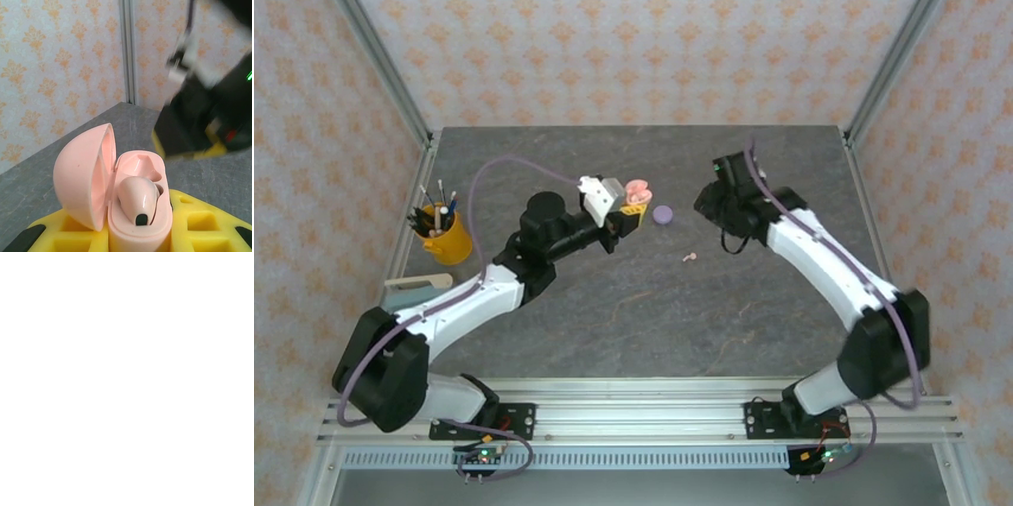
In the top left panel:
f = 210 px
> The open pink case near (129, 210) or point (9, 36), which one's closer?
The open pink case near (129, 210) is nearer.
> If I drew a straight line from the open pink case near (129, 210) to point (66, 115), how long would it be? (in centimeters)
Around 61.2 centimeters.
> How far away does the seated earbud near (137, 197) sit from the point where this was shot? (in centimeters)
The seated earbud near (137, 197) sits about 6.0 centimeters away.
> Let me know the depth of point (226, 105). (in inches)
Estimated at 7.0 inches.
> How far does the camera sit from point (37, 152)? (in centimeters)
Point (37, 152) sits about 58.6 centimeters away.
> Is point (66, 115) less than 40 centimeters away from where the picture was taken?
nope
